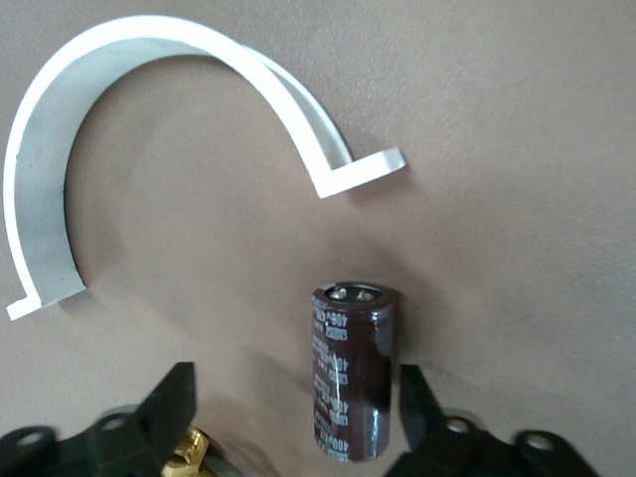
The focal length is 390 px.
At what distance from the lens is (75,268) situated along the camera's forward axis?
20.0 centimetres

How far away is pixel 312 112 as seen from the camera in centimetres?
13.5

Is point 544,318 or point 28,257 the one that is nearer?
point 544,318

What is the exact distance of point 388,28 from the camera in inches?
5.23

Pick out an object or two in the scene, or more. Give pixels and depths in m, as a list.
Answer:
- white curved strip (150, 56): 0.158 m
- dark brown capacitor (353, 373): 0.134 m

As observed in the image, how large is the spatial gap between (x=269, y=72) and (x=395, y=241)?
7.5 centimetres

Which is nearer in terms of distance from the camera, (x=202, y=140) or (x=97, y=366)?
(x=202, y=140)

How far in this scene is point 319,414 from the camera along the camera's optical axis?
0.144 meters

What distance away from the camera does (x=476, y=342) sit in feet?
0.482

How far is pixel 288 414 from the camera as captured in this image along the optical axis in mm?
180

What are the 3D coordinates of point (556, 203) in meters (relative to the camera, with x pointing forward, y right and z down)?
(0.129, 0.079, -0.013)

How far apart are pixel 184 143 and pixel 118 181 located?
0.042 m

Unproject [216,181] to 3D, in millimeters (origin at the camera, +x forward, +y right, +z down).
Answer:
(165, -45, -26)

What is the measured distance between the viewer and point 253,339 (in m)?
0.177

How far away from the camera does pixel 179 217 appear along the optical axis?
0.574 ft

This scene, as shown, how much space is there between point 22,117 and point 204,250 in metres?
0.092

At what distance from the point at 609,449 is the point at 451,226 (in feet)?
0.331

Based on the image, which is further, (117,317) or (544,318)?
(117,317)
